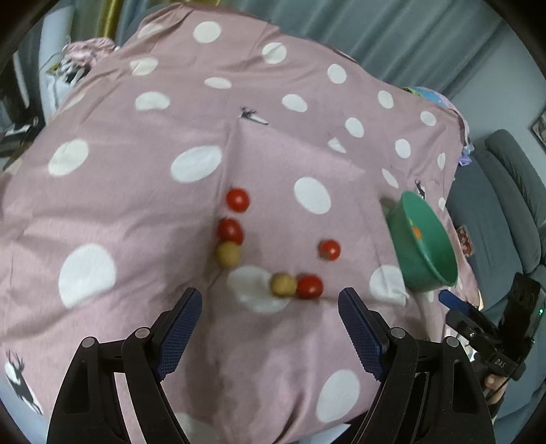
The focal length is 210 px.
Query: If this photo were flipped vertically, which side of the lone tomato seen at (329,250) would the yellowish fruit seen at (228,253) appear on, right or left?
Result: left
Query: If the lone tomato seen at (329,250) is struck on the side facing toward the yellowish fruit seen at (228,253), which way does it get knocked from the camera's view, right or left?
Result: right
